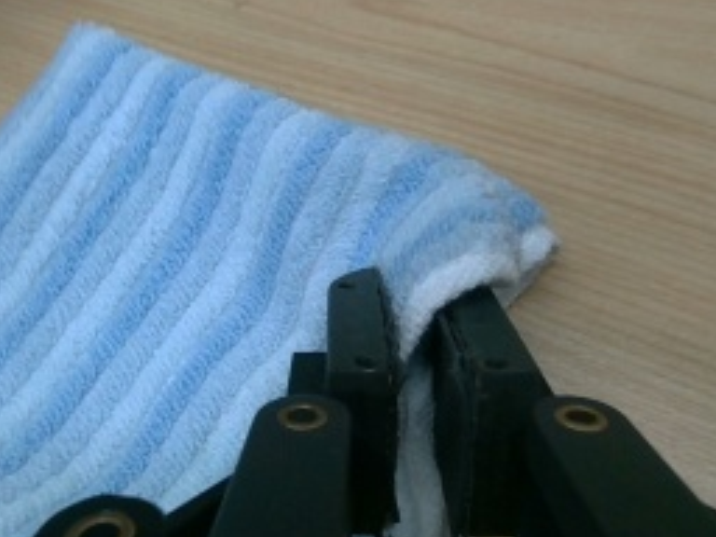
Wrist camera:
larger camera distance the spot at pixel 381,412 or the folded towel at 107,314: folded towel at 107,314
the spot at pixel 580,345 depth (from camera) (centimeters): 11.2
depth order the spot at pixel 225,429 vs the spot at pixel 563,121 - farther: spot at pixel 563,121
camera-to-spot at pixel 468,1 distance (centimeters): 16.3
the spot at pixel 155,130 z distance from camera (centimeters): 15.3
